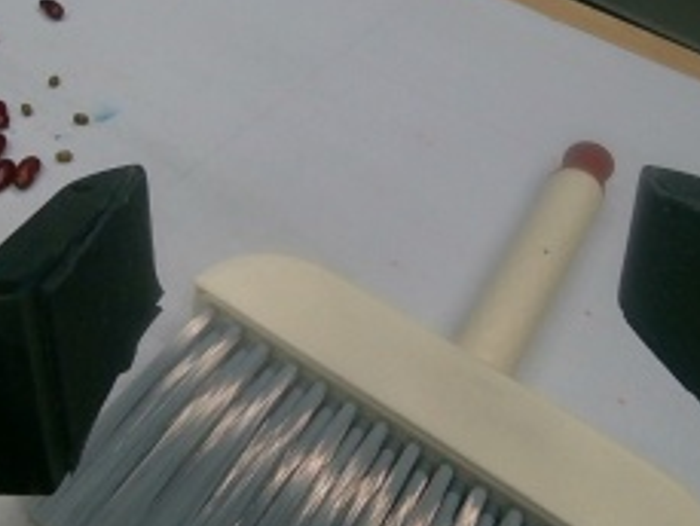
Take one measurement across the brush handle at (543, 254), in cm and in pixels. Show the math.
Real span ≈ 2.0 cm
Opposite edges: (519, 240), (566, 268)
Span in pixels = √((566 - 519)² + (268 - 240)²) = 55 px
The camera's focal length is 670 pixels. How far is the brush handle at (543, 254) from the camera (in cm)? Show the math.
Distance from the camera = focal length · real span / span in pixels = 670 · 2.0 / 55 = 24.4 cm
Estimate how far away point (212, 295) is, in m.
0.194
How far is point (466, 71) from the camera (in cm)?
35.9
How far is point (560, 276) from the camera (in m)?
0.254
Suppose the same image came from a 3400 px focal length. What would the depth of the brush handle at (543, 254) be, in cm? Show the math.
Distance from the camera = focal length · real span / span in pixels = 3400 · 2.0 / 55 = 123.6 cm
